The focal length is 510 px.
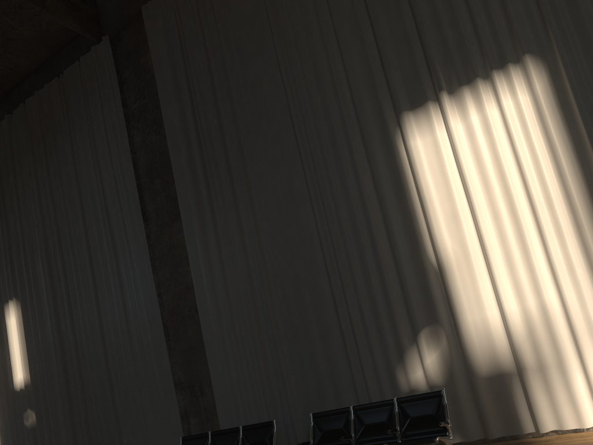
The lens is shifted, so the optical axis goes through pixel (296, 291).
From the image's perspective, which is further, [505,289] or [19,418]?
[19,418]

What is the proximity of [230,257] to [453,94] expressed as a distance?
162 inches

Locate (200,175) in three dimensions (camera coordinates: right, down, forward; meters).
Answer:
(-1.66, -1.99, 8.76)

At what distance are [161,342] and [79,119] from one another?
5091 mm

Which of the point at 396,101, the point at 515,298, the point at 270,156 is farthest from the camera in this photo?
the point at 270,156

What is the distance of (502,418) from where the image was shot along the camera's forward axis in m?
6.16

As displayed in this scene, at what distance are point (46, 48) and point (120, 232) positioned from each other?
4777mm

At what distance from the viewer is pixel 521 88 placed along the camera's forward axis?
6149mm

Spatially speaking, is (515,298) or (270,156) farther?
(270,156)

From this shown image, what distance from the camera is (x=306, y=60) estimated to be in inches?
303

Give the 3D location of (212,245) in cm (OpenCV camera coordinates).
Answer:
(-142, -77, 865)

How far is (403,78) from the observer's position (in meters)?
6.91

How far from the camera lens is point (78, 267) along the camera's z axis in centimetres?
1047

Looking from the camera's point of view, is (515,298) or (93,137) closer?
(515,298)

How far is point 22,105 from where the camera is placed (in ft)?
38.0

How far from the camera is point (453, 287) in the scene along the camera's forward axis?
645cm

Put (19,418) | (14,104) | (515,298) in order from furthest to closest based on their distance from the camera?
(14,104)
(19,418)
(515,298)

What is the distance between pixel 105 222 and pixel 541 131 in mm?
7779

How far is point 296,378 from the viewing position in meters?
7.67

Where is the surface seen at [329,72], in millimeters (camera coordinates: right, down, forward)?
(492, -3227, 7517)

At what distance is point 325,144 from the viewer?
749 cm

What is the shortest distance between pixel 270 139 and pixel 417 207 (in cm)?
267

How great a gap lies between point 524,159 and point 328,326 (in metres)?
3.36
